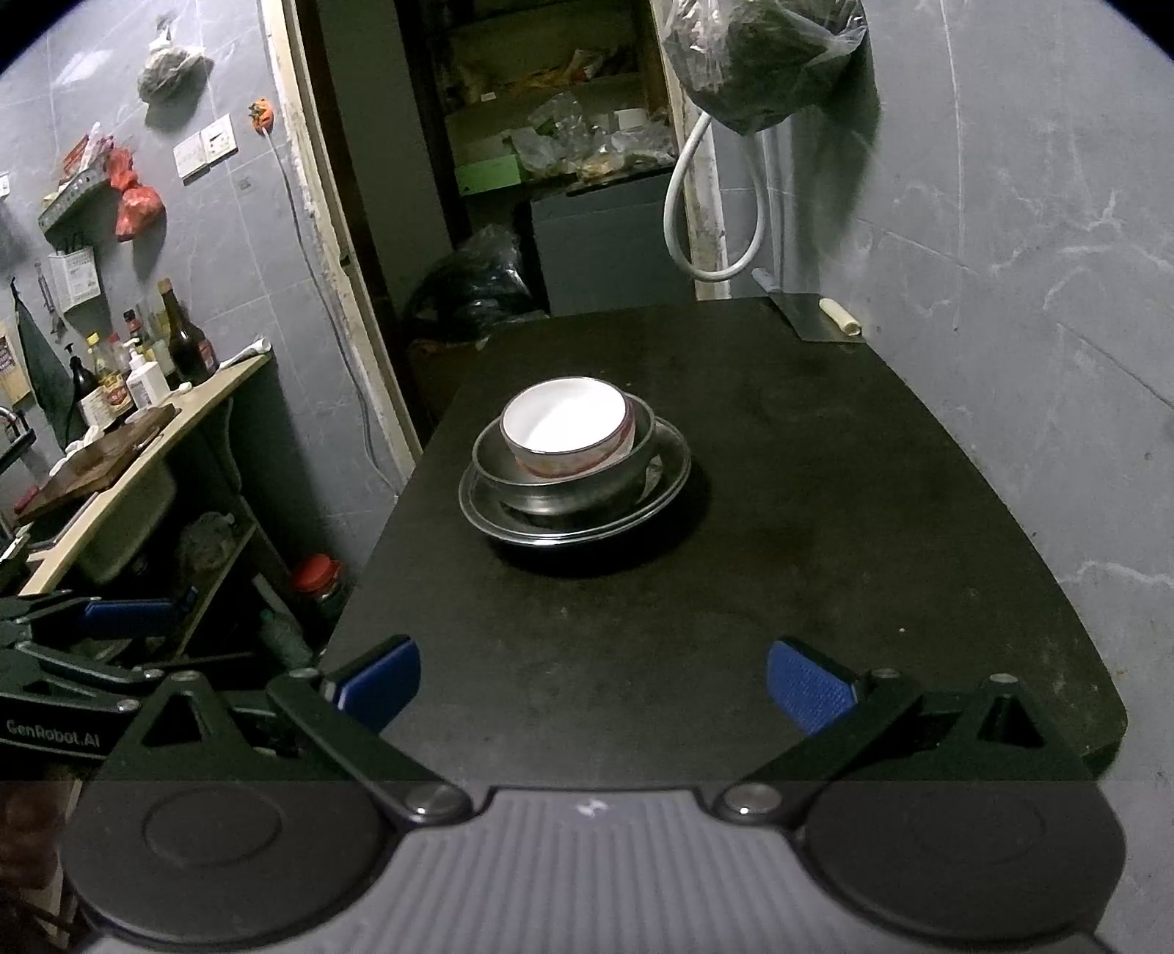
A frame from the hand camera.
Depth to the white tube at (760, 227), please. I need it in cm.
Around 81.9 cm.
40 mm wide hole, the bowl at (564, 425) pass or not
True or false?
false
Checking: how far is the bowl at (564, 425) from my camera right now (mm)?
Roughly 363 mm from the viewpoint.
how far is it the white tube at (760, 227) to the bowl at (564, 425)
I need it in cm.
It's about 69.0 cm.
